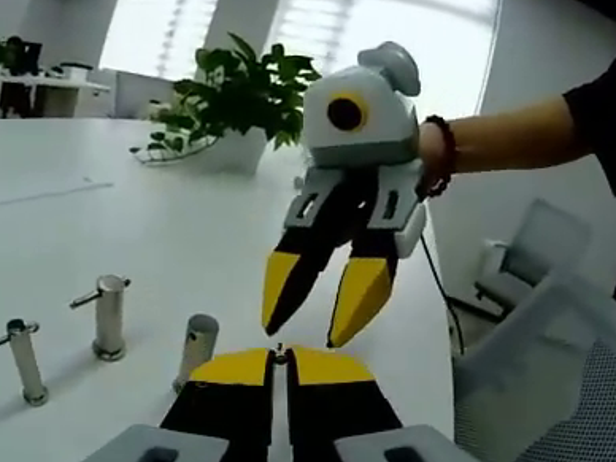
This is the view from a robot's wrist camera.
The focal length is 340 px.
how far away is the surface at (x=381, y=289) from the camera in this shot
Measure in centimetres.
around 17.0 cm
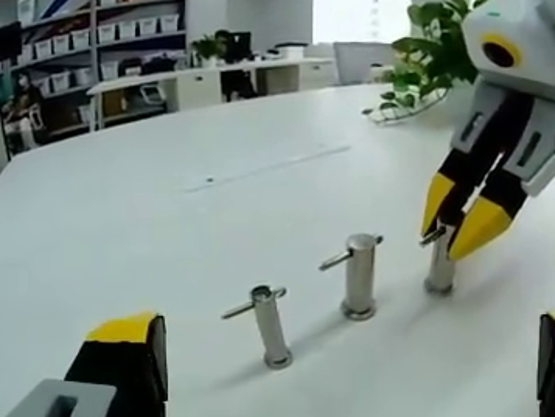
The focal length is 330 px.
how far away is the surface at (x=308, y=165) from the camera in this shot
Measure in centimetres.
around 49.9 cm
